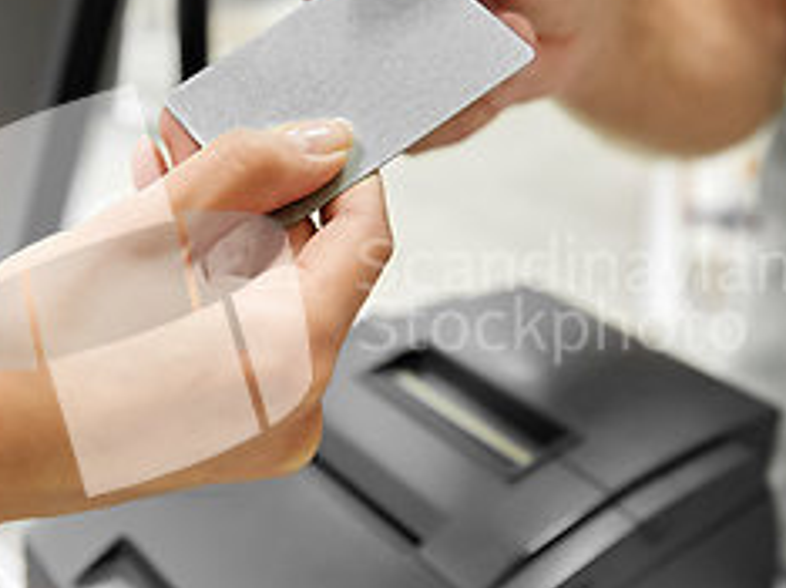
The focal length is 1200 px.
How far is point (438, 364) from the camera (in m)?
0.516
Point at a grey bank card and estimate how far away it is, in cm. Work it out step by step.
Location: (357, 68)
Endpoints: (179, 119), (515, 35)
Size in the image = sqrt((515 - 179)^2 + (119 - 35)^2) = 346 px
Real size: about 10.8 cm
Depth = focal length * real size / size in the image = 1200 * 10.8 / 346 = 37.5 cm
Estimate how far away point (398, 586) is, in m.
0.406
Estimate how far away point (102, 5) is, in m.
0.520
